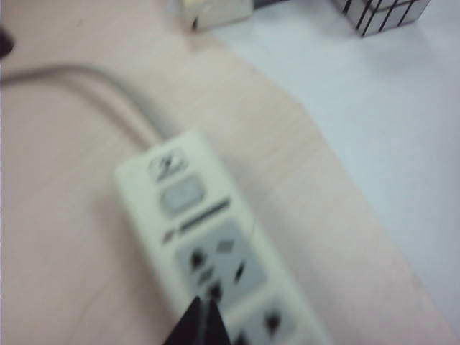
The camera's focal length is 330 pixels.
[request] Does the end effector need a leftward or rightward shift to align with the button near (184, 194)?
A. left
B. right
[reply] A
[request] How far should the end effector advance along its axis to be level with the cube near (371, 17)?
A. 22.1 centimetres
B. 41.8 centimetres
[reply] A
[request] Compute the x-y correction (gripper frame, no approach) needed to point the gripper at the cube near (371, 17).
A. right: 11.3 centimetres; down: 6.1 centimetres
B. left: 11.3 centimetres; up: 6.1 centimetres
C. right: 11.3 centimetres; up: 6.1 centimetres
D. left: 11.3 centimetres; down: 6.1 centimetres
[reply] C
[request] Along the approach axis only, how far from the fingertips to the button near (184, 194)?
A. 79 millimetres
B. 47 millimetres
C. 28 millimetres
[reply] A
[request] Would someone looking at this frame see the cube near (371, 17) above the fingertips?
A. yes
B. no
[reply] A
